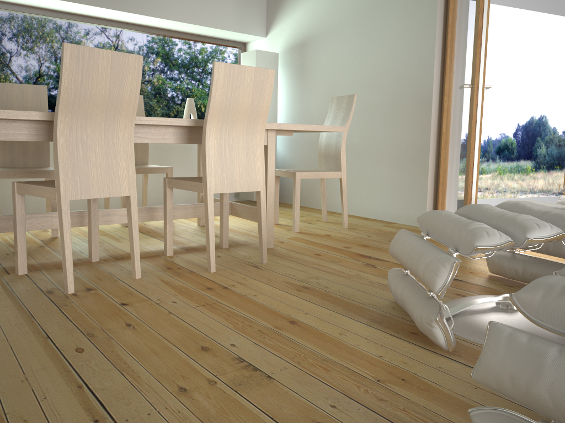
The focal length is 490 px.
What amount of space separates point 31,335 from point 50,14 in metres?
3.71

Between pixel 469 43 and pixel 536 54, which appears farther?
pixel 536 54

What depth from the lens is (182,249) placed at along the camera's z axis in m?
2.90

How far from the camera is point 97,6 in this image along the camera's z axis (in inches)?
167

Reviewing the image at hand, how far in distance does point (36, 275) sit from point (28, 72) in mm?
2773

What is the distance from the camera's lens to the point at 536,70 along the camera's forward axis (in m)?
21.2

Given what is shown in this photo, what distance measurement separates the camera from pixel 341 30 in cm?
445

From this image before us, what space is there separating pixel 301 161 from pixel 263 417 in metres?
3.95

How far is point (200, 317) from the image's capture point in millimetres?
1795

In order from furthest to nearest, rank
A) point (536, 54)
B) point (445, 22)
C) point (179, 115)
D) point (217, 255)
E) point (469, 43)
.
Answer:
1. point (536, 54)
2. point (179, 115)
3. point (445, 22)
4. point (469, 43)
5. point (217, 255)

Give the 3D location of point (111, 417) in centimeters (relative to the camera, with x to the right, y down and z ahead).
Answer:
(-40, 52, 114)

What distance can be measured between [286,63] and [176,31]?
120 cm

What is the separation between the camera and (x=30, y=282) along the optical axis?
2.18 m

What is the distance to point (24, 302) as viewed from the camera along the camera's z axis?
1923 millimetres

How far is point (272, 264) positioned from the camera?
259cm

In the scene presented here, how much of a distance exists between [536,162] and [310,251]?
2201 cm

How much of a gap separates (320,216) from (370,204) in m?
0.45

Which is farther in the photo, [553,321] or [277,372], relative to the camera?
[277,372]

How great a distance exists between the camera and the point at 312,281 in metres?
2.30

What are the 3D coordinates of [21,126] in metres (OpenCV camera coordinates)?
(-1.15, -0.31, 2.16)

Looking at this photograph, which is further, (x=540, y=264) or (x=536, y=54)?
(x=536, y=54)

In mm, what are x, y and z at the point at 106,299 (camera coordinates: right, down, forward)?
(-708, 416, 1971)

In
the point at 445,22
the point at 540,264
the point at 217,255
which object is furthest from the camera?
the point at 445,22
